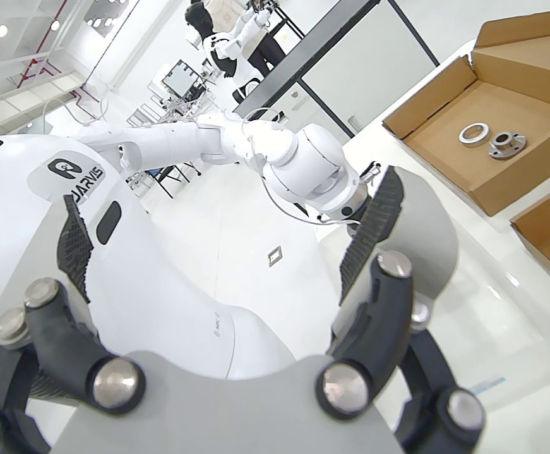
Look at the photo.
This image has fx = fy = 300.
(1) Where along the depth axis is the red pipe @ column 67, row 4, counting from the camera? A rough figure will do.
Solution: The red pipe @ column 67, row 4 sits about 412 cm away.
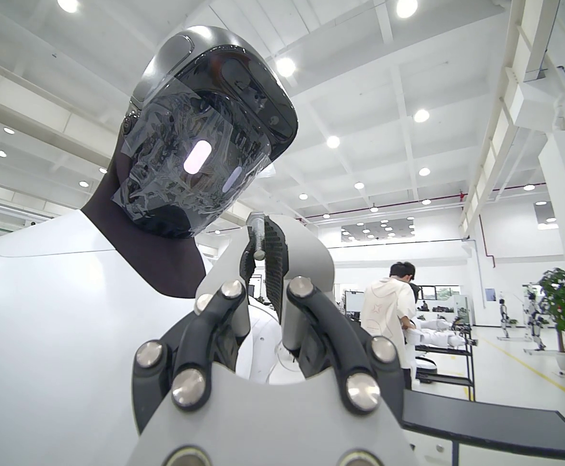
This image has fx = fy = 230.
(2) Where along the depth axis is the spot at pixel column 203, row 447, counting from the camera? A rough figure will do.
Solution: The spot at pixel column 203, row 447 sits about 5 cm away.
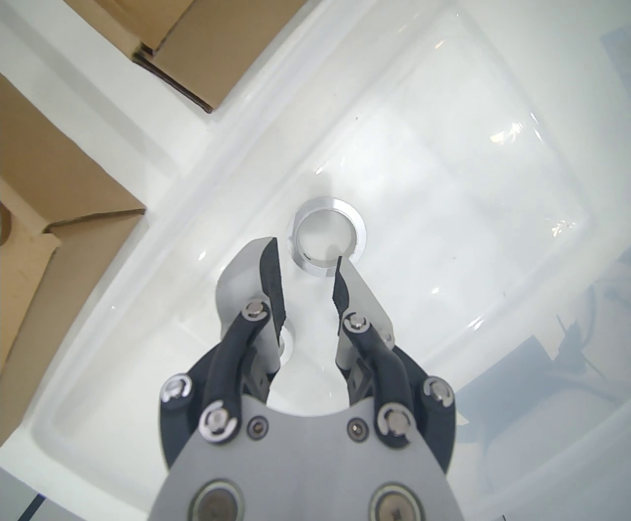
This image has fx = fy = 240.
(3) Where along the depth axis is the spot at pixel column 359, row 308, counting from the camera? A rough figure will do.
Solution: The spot at pixel column 359, row 308 sits about 10 cm away.
